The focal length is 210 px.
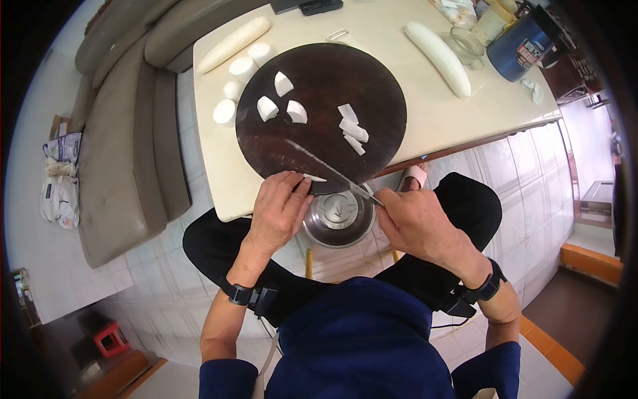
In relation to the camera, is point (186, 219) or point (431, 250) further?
point (186, 219)

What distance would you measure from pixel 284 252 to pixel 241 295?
53.6 centimetres

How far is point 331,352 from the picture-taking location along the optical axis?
23.3 centimetres

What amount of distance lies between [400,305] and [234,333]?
0.31 meters

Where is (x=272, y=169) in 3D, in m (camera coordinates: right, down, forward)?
(-0.077, -0.069, 0.337)

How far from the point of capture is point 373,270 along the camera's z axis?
32.67 inches

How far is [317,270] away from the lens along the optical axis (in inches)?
34.85

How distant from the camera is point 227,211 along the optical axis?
399mm

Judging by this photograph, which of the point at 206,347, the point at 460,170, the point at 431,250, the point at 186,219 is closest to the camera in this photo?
the point at 431,250

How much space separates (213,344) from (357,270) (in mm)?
680

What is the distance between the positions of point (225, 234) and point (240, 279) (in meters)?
0.17

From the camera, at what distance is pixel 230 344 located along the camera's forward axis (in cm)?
29.2

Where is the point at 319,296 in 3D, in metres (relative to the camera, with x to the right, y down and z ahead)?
(0.004, 0.182, 0.406)

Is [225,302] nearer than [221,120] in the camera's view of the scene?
Yes

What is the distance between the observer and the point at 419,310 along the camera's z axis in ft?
1.10

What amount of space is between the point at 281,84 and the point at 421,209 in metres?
0.29

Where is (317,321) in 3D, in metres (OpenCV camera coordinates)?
(-0.001, 0.205, 0.340)

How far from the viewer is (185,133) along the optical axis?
938 mm

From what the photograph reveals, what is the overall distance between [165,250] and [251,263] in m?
1.10

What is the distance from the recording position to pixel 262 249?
0.32m

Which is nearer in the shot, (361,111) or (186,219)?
(361,111)

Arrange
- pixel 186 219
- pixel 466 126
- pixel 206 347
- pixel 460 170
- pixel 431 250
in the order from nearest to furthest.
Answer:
pixel 431 250
pixel 206 347
pixel 466 126
pixel 460 170
pixel 186 219

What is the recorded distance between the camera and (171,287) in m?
1.03
